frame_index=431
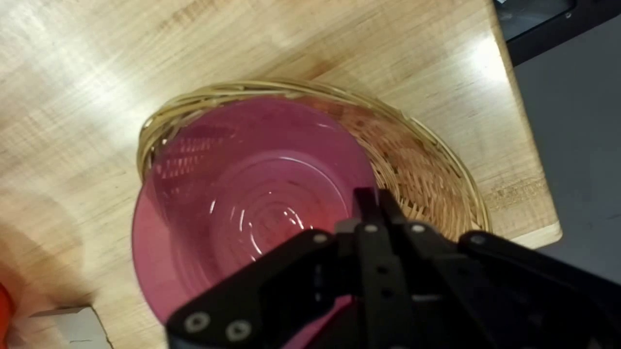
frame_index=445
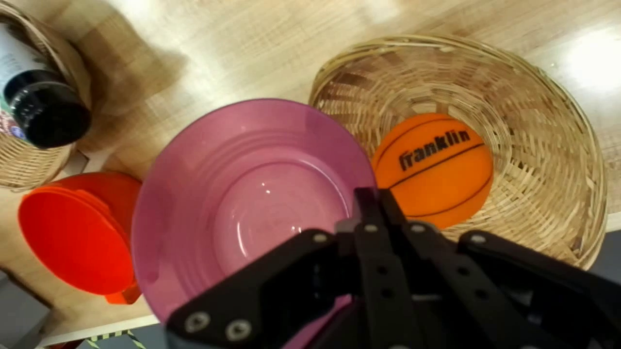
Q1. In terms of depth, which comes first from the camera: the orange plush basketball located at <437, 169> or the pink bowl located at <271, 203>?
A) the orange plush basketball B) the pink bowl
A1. B) the pink bowl

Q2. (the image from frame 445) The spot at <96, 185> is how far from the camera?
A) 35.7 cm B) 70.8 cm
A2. A) 35.7 cm

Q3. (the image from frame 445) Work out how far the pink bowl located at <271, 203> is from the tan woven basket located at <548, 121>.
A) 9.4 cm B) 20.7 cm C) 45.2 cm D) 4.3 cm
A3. B) 20.7 cm

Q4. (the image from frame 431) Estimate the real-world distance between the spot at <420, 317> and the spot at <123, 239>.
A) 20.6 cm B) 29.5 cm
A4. B) 29.5 cm

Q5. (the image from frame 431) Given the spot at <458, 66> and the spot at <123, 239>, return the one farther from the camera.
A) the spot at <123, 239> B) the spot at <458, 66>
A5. A) the spot at <123, 239>

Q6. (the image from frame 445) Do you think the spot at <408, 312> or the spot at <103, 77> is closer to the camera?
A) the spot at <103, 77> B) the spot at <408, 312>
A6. B) the spot at <408, 312>

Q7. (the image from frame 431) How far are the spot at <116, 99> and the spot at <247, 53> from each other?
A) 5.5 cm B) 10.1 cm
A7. B) 10.1 cm

